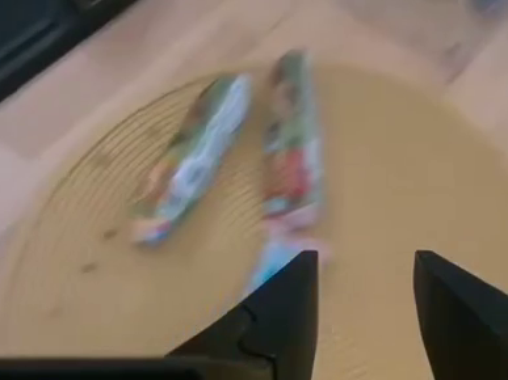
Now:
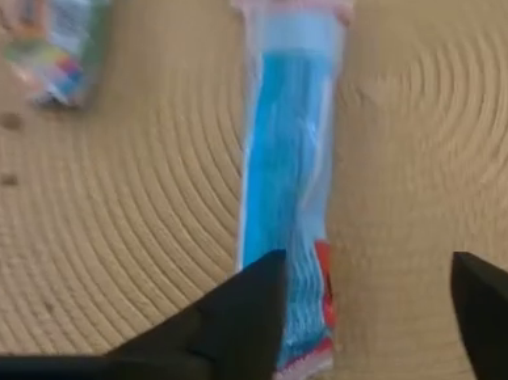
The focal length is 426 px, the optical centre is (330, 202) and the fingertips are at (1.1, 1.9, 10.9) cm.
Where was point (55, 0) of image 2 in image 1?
[173, 192]
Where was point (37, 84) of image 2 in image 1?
[141, 231]
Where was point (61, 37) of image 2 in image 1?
[165, 211]
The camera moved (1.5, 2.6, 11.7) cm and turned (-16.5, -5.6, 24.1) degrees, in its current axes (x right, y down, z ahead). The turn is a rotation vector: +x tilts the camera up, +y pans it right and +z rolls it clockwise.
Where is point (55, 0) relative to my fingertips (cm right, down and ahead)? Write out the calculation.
Same point in image 1: (173, 192)
Lens distortion: small
Corrected for the turn = (173, 192) rotated by (16.5, 5.6, -24.1) degrees = (198, 129)
Disparity in x = 198 - 55 = 143 px
Pixels from centre = 198 - 330 = -132 px
Depth = (focal length * move right - pixels from centre * move ahead) / disparity = (426 * 1.5 - (-132) * 11.7) / 143 = (639 - (-1544.4)) / 143 = 2183.4 / 143 = 15.3 cm
Right of the camera = (x - centre x) * depth / focal length = (55 - 330) * 15.3 / 426 = -9.9 cm
Down from the camera = (y - centre y) * depth / focal length = (0 - 202) * 15.3 / 426 = -7.3 cm
From the fingertips = (right, down, depth) - fingertips = (-9.9, -7.3, 15.3) - (1.1, 1.9, 10.9) = (-11.0, -9.2, 4.4) cm
Between the fingers? no
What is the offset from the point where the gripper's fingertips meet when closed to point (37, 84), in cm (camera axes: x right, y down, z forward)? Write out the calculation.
Same point in image 1: (141, 231)
Lens distortion: small
Corrected for the turn = (141, 231) rotated by (16.5, 5.6, -24.1) degrees = (190, 176)
Disparity in x = 190 - 37 = 153 px
Pixels from centre = 190 - 330 = -140 px
Depth = (focal length * move right - pixels from centre * move ahead) / disparity = (426 * 1.5 - (-140) * 11.7) / 153 = (639 - (-1638)) / 153 = 2277 / 153 = 14.9 cm
Right of the camera ~ -10.4 cm
Down from the camera ~ -4.2 cm
From the fingertips = (right, down, depth) - fingertips = (-10.4, -4.2, 14.9) - (1.1, 1.9, 10.9) = (-11.5, -6.1, 4.0) cm
Between the fingers? no
